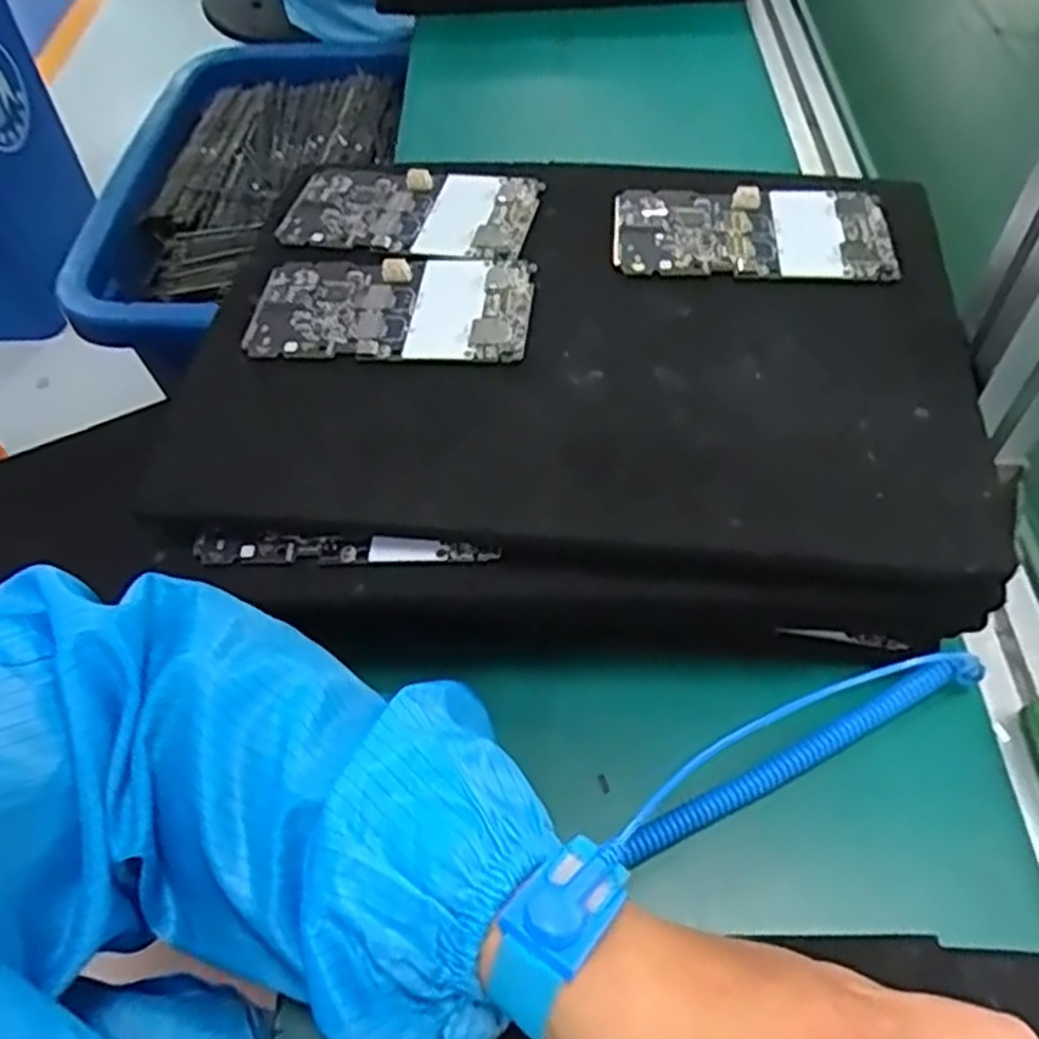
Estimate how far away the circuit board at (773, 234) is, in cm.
40.3
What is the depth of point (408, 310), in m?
0.382
